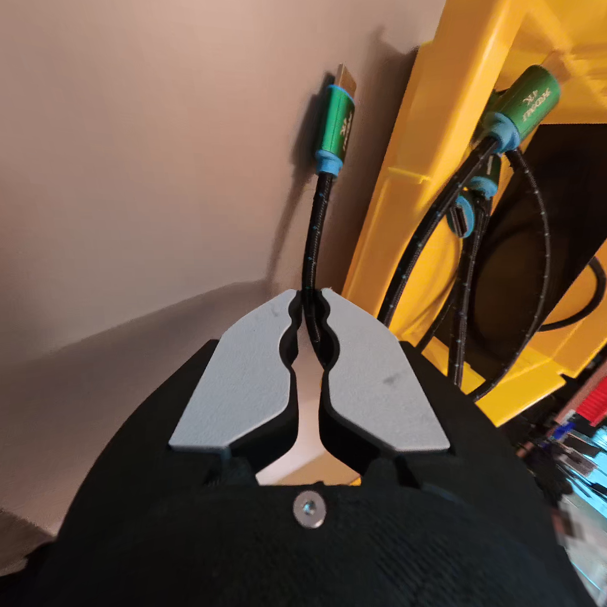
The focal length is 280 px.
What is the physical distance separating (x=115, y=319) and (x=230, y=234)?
6.7 cm

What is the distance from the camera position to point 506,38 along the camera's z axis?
0.10 meters

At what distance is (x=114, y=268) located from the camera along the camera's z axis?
0.403 ft

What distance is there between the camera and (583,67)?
0.412 ft

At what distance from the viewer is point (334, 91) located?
11.5 cm

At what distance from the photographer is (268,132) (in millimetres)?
126

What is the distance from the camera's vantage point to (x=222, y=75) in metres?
0.11

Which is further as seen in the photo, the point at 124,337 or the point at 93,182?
the point at 124,337

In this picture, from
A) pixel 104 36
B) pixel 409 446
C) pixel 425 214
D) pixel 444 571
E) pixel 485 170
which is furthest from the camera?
pixel 485 170

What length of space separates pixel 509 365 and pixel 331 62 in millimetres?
217

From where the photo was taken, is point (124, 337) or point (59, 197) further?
point (124, 337)

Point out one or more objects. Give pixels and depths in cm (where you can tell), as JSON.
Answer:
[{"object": "black braided hdmi cable", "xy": [313, 244]}, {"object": "yellow bin", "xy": [428, 163], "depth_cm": 11.7}]

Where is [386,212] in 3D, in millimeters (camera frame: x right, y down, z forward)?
(40, -43, 136)

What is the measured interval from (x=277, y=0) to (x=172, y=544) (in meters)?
0.16

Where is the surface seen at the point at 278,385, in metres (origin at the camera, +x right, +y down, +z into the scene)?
(-0.007, 0.023, 0.078)

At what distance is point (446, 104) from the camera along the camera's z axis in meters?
0.11

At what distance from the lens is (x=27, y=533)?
96.8 cm

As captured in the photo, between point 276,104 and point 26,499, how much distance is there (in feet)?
0.79
